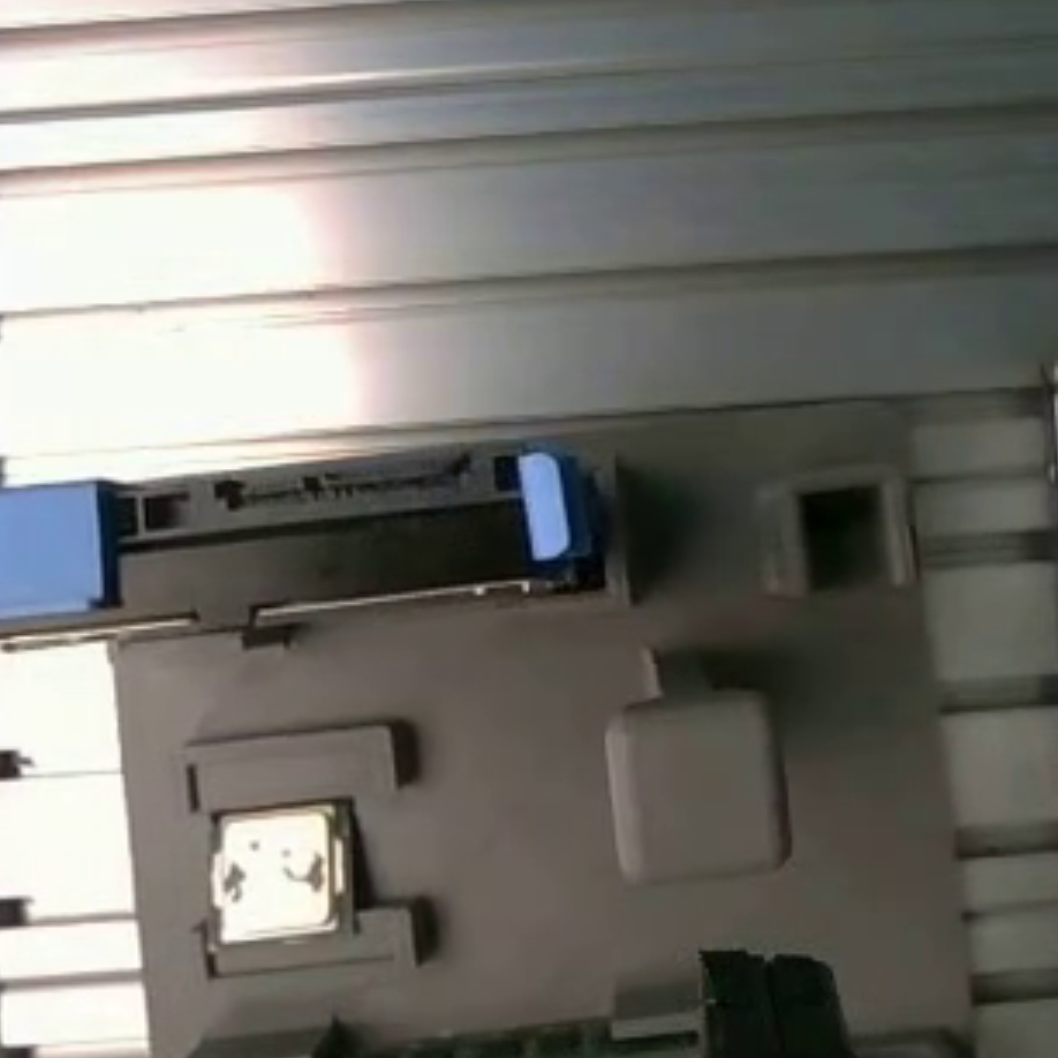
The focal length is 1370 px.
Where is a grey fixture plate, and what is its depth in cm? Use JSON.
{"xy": [710, 644], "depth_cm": 36.8}
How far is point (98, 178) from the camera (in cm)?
37.9
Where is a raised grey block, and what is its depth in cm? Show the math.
Pixel: (696, 783)
Edges: (688, 698), (704, 877)
Apparent size = sqrt((704 - 688)^2 + (877 - 698)^2) = 180 px
Physical size: about 3.0 cm
Depth = focal length * physical size / apparent size = 1370 * 3.0 / 180 = 22.8 cm
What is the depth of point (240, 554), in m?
0.219
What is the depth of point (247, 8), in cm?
38.1
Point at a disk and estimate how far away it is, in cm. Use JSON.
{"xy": [226, 548], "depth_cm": 21.9}
